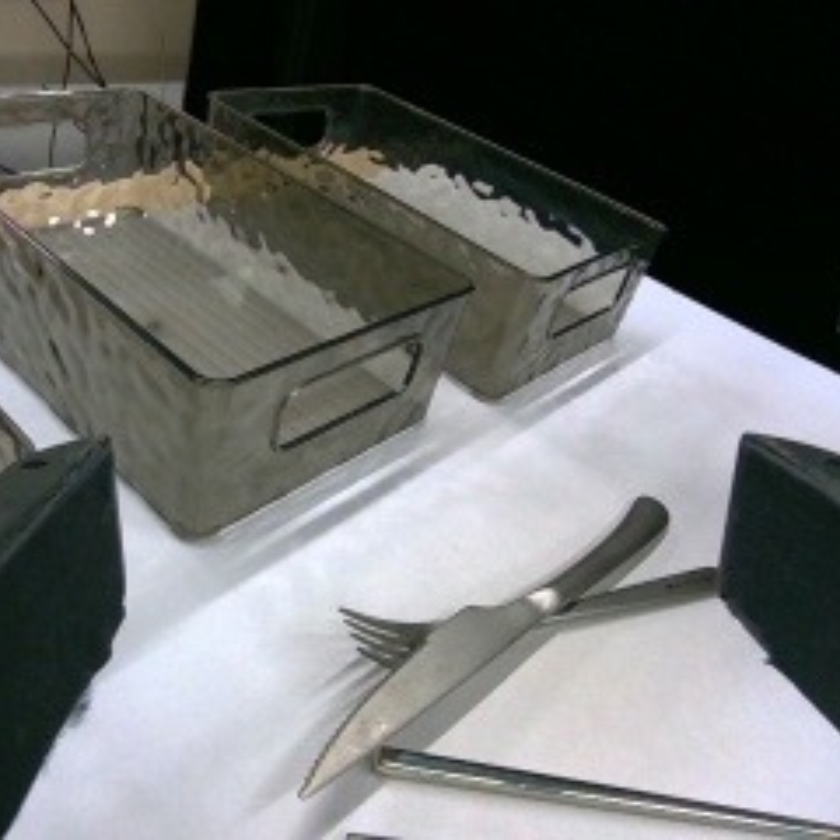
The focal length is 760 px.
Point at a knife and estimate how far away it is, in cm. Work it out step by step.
Pixel: (481, 631)
Opposite edges: (455, 614), (489, 662)
Apparent size = sqrt((489 - 455)^2 + (662 - 614)^2) = 59 px
Actual size ≈ 2.0 cm
Depth = focal length * actual size / apparent size = 760 * 2.0 / 59 = 25.8 cm
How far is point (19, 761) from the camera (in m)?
0.074
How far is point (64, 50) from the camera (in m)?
1.387
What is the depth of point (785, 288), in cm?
79.8
